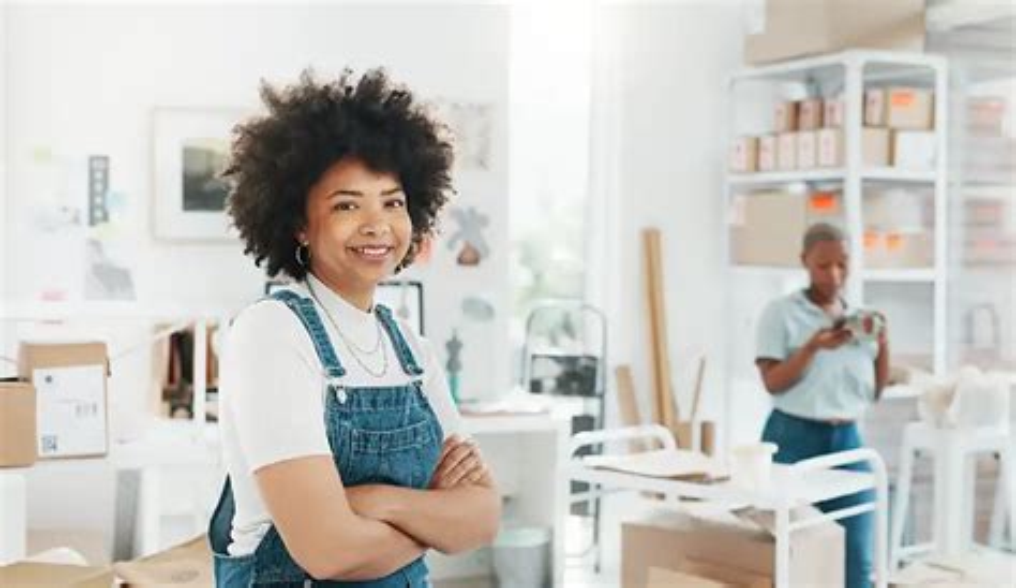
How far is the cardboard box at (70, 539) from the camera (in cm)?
411.7
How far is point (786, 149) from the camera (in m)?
5.11
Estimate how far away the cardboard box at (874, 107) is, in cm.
492.6
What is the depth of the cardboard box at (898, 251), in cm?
503.1
